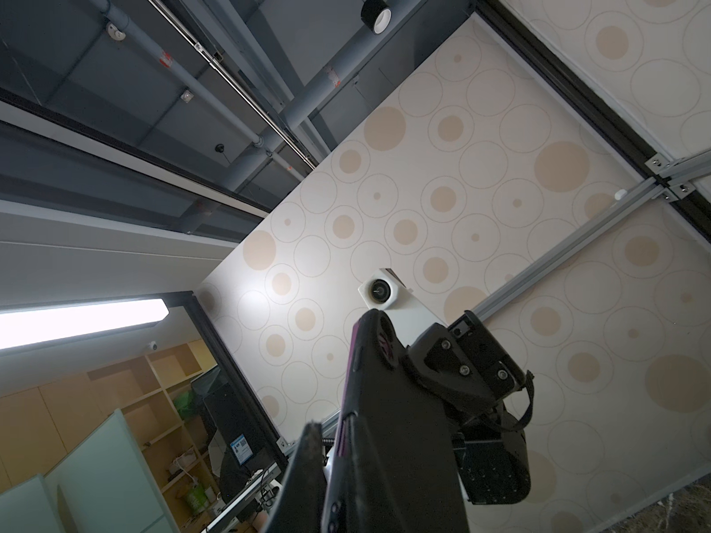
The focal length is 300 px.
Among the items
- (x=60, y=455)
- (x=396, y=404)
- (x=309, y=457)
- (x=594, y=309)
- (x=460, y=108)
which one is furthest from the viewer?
(x=60, y=455)

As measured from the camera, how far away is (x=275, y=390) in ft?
2.608

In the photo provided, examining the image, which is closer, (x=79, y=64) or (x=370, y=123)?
(x=370, y=123)

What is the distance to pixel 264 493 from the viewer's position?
85.8 cm

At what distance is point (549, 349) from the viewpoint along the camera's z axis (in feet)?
2.219

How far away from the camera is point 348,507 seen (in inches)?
2.85

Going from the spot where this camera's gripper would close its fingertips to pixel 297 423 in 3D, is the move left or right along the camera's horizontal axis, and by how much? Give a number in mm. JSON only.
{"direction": "left", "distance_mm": 150}

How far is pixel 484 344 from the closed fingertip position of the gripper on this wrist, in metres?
0.186

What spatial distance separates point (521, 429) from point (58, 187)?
271.4 centimetres

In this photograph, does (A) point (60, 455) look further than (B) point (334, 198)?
Yes

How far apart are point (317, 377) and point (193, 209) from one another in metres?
2.337

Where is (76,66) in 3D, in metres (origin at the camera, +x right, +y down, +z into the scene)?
(-1.772, -1.186, 1.772)

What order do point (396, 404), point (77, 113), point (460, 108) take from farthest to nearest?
point (77, 113)
point (460, 108)
point (396, 404)

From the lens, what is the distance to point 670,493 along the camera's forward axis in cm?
57.4

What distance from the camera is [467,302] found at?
71.2 centimetres

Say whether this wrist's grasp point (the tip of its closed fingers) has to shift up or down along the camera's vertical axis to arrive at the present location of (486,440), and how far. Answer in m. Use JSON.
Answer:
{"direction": "down", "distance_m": 0.102}

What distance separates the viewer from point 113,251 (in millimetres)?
2063

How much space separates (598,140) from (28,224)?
95.83 inches

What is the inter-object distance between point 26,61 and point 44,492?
8.781 feet

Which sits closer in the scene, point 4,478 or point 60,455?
point 4,478

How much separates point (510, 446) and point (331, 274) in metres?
0.547

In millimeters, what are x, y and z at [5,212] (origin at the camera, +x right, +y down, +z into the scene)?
(-1747, -250, 1375)

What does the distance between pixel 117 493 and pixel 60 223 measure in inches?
71.75

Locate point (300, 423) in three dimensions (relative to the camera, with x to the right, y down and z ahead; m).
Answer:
(-0.147, 0.386, 0.779)

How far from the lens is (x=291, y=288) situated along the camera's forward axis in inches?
31.23

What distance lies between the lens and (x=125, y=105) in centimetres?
213.8

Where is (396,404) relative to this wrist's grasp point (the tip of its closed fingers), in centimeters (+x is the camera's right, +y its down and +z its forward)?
(2.6, 1.3, 5.2)
